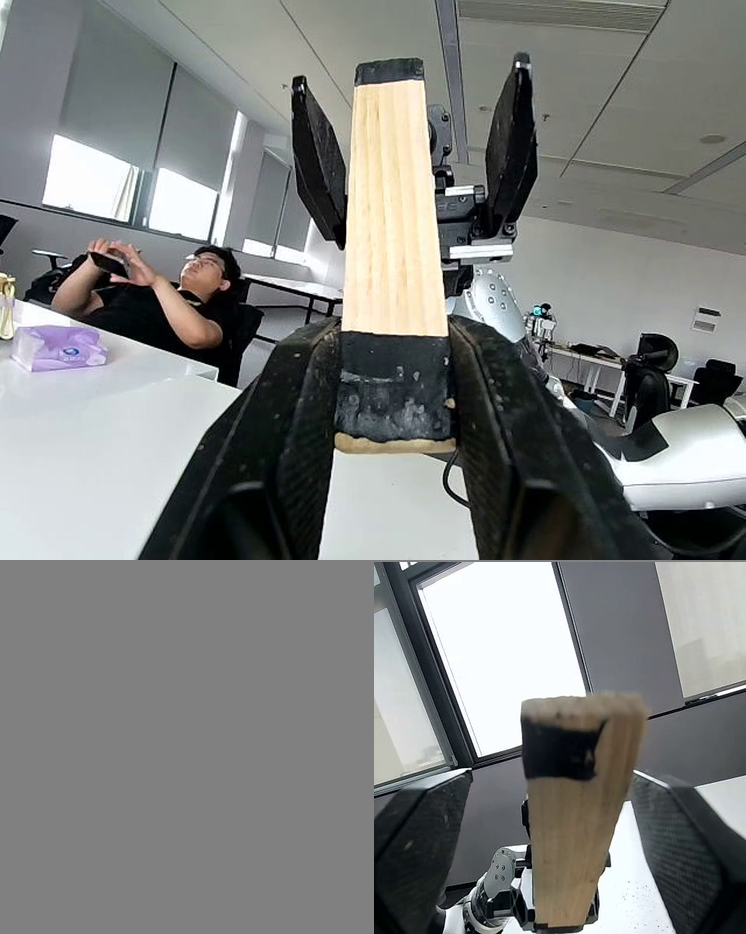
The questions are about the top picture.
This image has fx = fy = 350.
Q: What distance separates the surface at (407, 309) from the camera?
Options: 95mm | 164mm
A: 95mm
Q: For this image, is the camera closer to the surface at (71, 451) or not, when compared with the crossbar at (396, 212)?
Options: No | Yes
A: No
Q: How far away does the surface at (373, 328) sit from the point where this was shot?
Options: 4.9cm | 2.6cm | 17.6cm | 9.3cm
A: 9.3cm
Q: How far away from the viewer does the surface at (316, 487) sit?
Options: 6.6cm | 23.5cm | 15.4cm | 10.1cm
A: 6.6cm
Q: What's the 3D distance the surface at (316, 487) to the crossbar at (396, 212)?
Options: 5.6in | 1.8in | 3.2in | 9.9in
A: 3.2in
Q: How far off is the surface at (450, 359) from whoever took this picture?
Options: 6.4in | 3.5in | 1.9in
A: 3.5in
